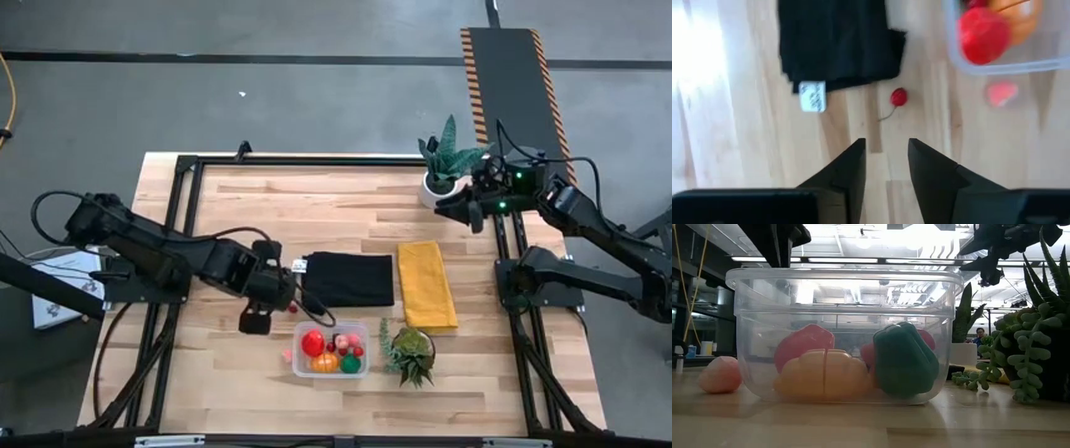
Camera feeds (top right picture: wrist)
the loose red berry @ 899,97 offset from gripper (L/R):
2.2 centimetres right
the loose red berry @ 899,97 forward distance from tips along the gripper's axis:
14.2 centimetres
